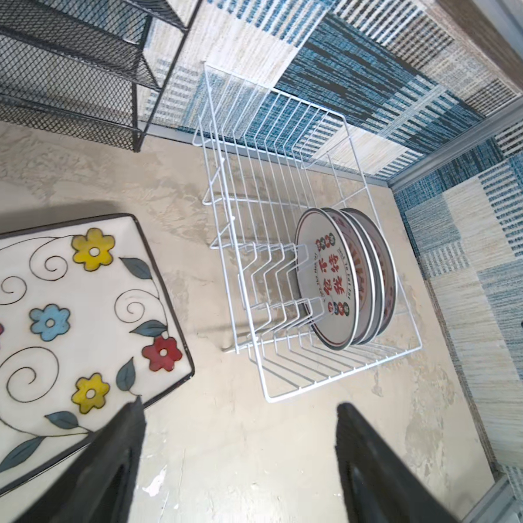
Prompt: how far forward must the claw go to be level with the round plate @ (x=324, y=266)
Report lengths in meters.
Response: Approximately 0.338 m

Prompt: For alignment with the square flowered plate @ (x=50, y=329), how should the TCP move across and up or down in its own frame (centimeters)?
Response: 19.6 cm left, 11.2 cm down

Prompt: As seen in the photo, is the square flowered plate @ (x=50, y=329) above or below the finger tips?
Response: Above

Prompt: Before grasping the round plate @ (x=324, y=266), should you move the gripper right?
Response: Yep

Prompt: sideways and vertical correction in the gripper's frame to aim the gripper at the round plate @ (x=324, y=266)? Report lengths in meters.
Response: 0.127 m right, 0.133 m down

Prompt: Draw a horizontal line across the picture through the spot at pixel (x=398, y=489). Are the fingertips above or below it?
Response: Above

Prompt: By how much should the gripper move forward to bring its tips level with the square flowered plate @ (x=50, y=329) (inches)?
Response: Approximately 6.8 in

